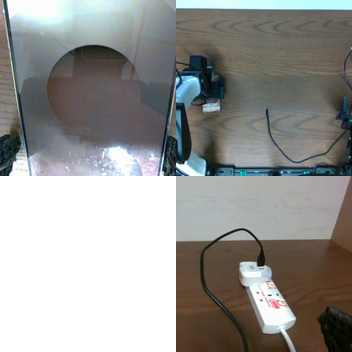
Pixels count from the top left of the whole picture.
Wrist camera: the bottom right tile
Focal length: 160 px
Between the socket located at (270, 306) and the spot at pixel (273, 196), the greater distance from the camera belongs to the spot at pixel (273, 196).
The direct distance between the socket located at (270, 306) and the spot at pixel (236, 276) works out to 14.4 centimeters.
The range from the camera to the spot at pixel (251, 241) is 64.0 centimeters.
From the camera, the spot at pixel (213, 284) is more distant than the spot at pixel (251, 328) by 8.6 centimeters.
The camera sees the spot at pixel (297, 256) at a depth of 58.1 centimeters.
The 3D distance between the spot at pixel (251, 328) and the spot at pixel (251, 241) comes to 40.8 centimeters.
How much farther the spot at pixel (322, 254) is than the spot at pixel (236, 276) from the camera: 20.2 centimeters.
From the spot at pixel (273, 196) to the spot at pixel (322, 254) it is 26.8 centimeters.
